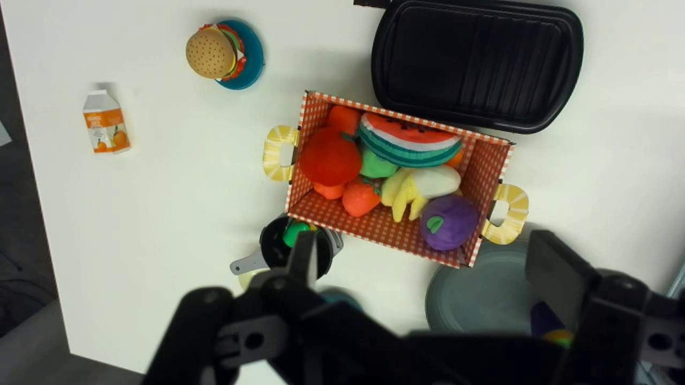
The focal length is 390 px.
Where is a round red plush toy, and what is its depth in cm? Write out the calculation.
Position in the image: (331, 156)
Edge pixels: (307, 142), (353, 179)
Apparent size = √((353 - 307)² + (179 - 142)²) = 59 px
Physical size ≈ 7.9 cm
Depth = focal length · physical size / apparent size = 390 · 7.9 / 59 = 52.2 cm
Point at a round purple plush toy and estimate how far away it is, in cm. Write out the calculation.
Position in the image: (449, 222)
Edge pixels: (420, 228), (479, 216)
Apparent size = √((479 - 420)² + (228 - 216)²) = 60 px
Physical size ≈ 7.7 cm
Depth = focal length · physical size / apparent size = 390 · 7.7 / 60 = 50.0 cm
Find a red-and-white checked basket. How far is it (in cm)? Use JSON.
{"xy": [484, 166], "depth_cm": 51.9}
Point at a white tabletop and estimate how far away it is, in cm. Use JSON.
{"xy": [176, 230], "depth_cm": 74.7}
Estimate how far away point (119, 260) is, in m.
0.81
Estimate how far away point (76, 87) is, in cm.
68.0
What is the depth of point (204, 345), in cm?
9.0
